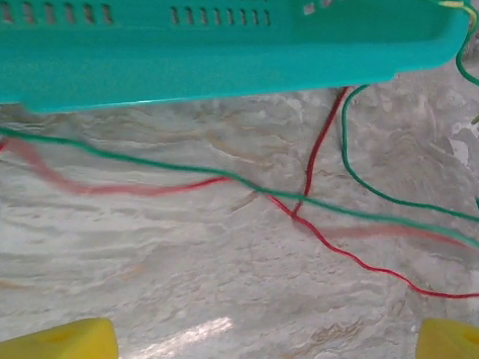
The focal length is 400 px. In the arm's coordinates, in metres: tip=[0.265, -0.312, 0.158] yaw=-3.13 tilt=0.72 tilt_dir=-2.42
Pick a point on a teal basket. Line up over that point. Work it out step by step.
Teal basket: pixel (189, 23)
Where the gripper would land: (119, 257)
Error right in the picture ~ 0.037 m
Error up in the picture ~ 0.131 m
Picture right, in the arm's axes = (cos(yaw), sin(yaw)) = (cos(-3.13), sin(-3.13)) = (-1.000, -0.012)
Picture up, in the arm's axes = (-sin(yaw), cos(yaw)) = (0.012, -1.000)
Move = error right * picture right + error up * picture up = 0.037 * (-1.000, -0.012) + 0.131 * (0.012, -1.000) = (-0.035, -0.131) m
Target = tip + move = (0.265, -0.312) + (-0.035, -0.131) = (0.230, -0.443) m
Distance to move = sqrt((-0.035)**2 + (-0.131)**2) = 0.136 m
Lined up to begin with (within 0.02 m)? 0.136 >= 0.02, so no
